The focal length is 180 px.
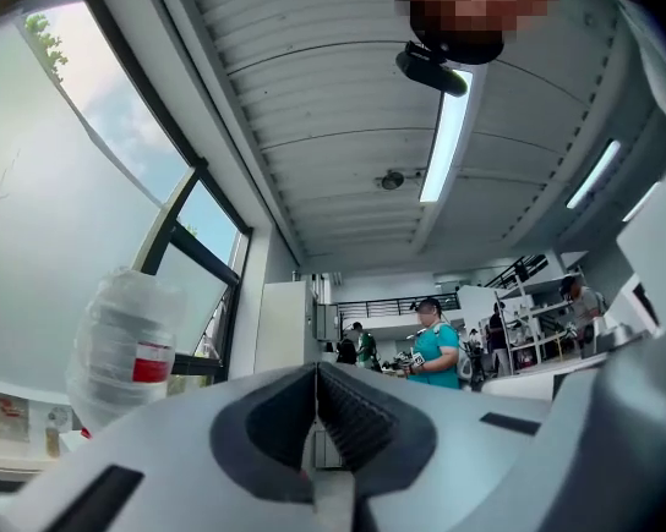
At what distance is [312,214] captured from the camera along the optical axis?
2.23 meters

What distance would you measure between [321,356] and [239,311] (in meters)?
1.00

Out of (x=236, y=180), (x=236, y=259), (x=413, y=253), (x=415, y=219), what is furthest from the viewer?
(x=413, y=253)

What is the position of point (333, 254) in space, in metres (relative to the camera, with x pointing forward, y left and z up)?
(2.971, -0.011, 0.177)

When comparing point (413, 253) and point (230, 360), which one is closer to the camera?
point (230, 360)

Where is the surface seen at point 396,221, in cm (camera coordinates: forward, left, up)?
(242.4, -84.8, 59.0)

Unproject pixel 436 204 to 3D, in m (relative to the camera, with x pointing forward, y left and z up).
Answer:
(1.893, -1.147, 0.673)

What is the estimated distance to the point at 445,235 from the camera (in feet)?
9.00

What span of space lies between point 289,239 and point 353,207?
89.3 centimetres

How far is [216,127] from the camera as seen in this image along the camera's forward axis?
973mm

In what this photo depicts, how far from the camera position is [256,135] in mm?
1312

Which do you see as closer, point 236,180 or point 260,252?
point 236,180

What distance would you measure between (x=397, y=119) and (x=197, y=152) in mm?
1619

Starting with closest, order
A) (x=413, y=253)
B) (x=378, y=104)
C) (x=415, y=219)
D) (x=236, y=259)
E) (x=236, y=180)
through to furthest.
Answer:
(x=378, y=104), (x=236, y=180), (x=236, y=259), (x=415, y=219), (x=413, y=253)

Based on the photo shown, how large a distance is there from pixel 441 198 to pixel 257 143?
1891mm

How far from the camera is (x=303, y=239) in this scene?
8.685 ft

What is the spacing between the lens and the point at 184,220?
1.10 metres

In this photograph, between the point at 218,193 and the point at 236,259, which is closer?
the point at 218,193

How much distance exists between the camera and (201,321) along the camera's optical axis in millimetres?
1236

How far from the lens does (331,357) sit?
2135 millimetres

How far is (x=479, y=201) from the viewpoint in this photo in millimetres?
2072

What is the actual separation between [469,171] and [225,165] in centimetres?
241.8

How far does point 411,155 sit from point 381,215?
853 mm
